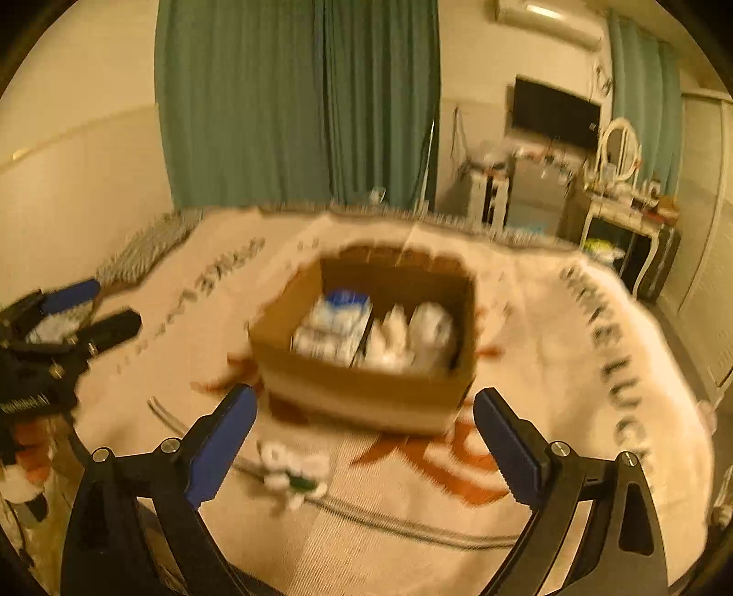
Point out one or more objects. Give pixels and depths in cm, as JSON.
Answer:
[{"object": "blue-topped tissue pack", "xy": [344, 307], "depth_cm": 34.5}, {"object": "brown cardboard box", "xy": [358, 388], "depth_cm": 24.5}, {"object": "blanket", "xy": [572, 412], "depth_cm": 25.1}, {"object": "small white soft toy", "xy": [293, 474], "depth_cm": 20.8}]

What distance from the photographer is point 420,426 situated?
262mm

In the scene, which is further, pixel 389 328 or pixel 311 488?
pixel 389 328

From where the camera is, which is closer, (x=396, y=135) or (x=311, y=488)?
(x=311, y=488)

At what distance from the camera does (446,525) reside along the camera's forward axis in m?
0.200

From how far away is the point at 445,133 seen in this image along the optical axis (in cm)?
177.4

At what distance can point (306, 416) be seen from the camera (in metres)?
0.307

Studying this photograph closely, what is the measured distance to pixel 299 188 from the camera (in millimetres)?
1868

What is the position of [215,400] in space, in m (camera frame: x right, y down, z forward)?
(-0.195, 0.121, 0.317)

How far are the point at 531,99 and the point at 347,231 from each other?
1.899 meters

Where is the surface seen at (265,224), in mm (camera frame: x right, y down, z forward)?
(-273, -228, 722)

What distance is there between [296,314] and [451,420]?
222 mm

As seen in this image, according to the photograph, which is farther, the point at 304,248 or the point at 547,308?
the point at 304,248

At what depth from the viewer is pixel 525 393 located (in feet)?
0.999

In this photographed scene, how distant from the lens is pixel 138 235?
0.664 metres

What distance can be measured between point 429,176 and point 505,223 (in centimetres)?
72.9

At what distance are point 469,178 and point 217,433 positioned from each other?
1.919 m

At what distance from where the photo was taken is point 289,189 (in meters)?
1.748
